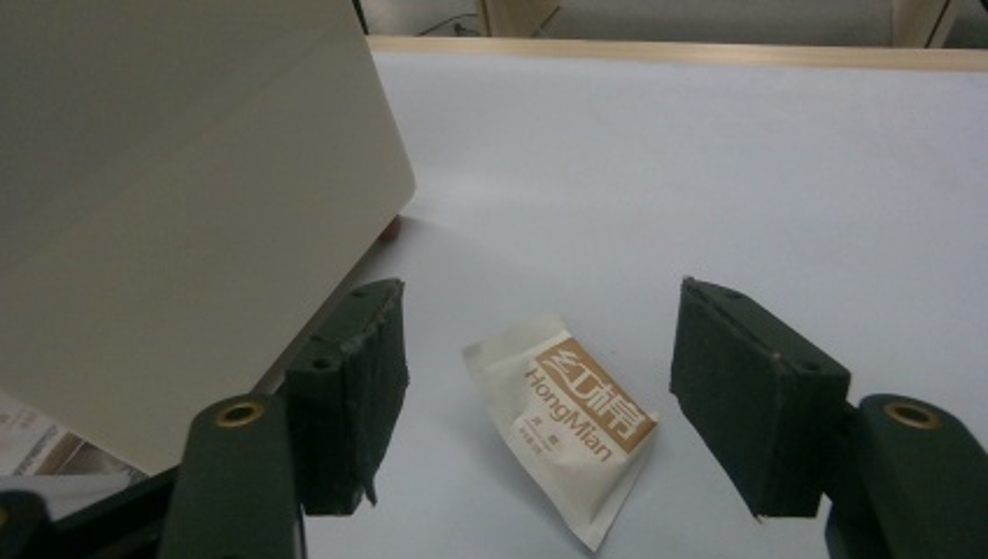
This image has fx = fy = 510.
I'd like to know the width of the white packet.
Roughly 40 millimetres.
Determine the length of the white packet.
Roughly 64 millimetres.
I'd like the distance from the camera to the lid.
Roughly 142 millimetres.
